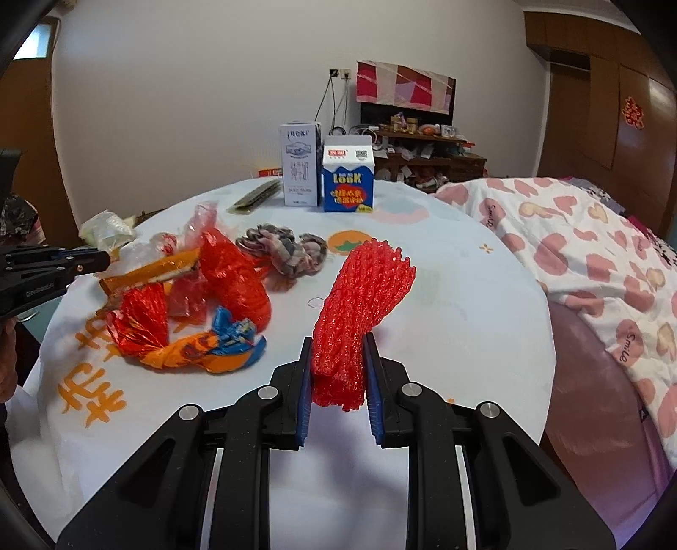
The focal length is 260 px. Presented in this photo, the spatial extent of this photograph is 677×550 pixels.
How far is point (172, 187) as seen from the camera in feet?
5.844

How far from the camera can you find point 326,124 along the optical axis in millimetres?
1880

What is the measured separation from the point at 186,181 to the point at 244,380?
2183mm

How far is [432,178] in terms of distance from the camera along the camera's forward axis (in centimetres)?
201.5

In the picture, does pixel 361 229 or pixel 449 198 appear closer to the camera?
pixel 361 229

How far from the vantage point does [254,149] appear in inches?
72.23

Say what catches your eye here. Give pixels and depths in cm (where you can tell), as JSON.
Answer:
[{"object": "heart-patterned bed", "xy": [593, 254]}, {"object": "grey crumpled cloth", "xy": [284, 250], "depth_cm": 22.0}, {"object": "red foam net", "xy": [364, 292]}]

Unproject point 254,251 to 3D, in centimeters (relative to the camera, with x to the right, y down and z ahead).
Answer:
(-8.2, -2.6, 26.0)

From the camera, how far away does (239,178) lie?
6.388ft

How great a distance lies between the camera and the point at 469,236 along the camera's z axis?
307 millimetres

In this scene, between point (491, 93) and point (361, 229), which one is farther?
point (491, 93)

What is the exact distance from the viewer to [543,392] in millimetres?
133

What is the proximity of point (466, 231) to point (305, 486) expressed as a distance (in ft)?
1.093

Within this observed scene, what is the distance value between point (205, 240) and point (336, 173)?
218 mm

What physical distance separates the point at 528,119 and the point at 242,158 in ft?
11.726

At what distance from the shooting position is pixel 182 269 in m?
0.187

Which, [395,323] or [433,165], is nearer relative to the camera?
[395,323]

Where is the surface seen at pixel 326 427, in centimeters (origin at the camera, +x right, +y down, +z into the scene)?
(-0.5, 8.7, 13.4)
